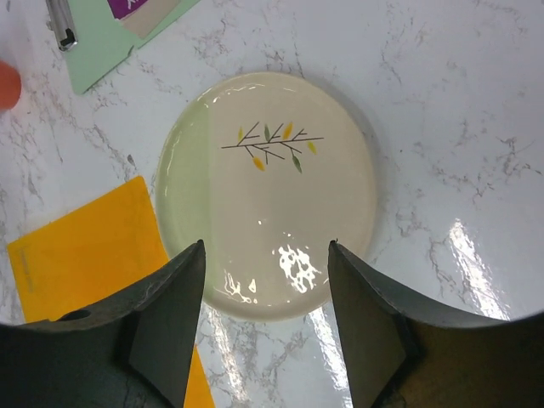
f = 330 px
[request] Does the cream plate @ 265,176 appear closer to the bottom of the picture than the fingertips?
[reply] No.
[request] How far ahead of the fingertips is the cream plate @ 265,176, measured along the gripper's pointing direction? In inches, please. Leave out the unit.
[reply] 4.9
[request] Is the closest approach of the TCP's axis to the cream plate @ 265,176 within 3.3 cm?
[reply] No.
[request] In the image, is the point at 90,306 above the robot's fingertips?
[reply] No.
